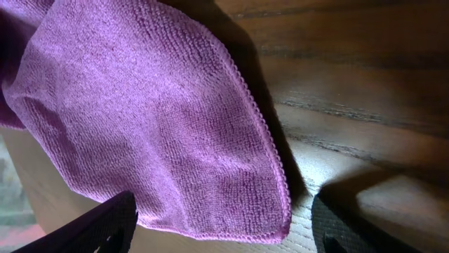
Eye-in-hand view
Q: Sideways, where's the cloth located at (155, 119) compared to the fingertips? (Unit: centimetres) Tell me briefly.
A: Something like 4.1 centimetres left.
Q: Please report the up or down distance, in the wrist camera image, between the gripper's pointing line and the cloth located at (155, 119). (Unit: centimetres) Tell me briefly.
A: That's 1.7 centimetres up, gripper frame.
Q: In the direction the fingers point, how far is the cloth located at (155, 119) ahead of the jaws? (Unit: centimetres) Tell me briefly.
A: 5.4 centimetres forward.
